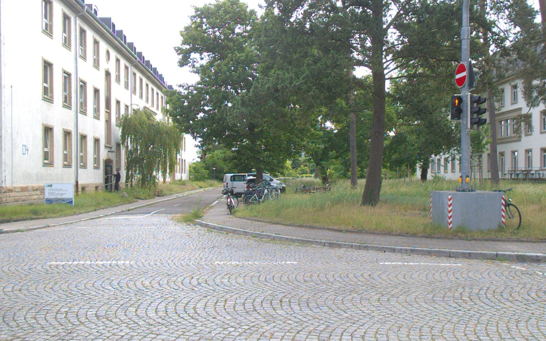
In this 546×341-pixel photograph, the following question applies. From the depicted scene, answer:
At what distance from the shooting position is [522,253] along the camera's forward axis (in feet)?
34.2

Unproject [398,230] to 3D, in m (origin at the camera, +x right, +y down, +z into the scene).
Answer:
(3.24, 1.48, 13.44)

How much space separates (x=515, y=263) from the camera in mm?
9614

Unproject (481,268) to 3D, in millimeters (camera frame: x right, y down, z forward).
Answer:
(3513, 1576, 8748)

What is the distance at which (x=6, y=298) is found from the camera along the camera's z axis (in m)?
6.57

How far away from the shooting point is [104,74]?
3998 cm

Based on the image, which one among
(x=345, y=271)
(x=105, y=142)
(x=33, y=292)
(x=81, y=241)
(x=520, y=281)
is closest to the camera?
(x=33, y=292)

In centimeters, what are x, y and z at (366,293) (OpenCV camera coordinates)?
(121, 153, 671)

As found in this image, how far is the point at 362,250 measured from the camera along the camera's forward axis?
1120 centimetres

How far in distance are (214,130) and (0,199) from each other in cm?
1284

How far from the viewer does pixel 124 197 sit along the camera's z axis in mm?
32319

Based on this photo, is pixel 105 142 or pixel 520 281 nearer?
pixel 520 281

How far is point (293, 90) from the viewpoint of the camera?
650 inches

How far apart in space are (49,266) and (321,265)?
15.4ft

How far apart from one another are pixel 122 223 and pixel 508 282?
44.7 feet

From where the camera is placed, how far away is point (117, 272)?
8.27 metres

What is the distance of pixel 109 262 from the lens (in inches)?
366

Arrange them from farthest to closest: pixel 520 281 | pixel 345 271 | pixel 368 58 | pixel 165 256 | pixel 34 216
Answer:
pixel 34 216, pixel 368 58, pixel 165 256, pixel 345 271, pixel 520 281

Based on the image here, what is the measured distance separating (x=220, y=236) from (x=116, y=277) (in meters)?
6.14

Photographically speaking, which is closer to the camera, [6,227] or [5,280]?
[5,280]

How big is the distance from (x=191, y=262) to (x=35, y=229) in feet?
34.2

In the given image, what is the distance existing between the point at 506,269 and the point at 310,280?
3.46 meters

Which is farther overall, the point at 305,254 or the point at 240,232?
the point at 240,232
